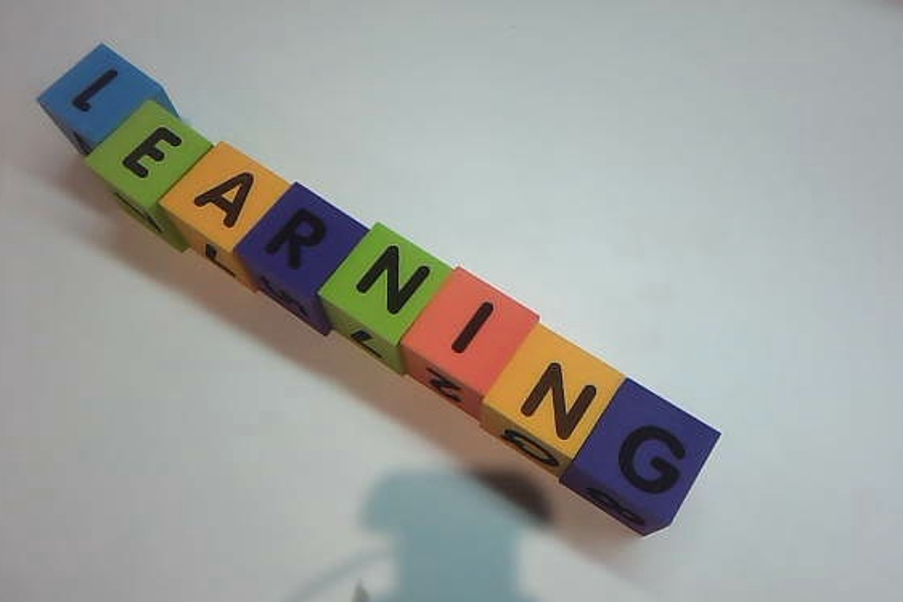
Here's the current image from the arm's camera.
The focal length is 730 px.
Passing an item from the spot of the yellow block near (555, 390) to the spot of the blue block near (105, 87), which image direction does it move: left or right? left
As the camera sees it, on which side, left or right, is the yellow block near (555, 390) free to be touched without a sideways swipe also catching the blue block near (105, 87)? right
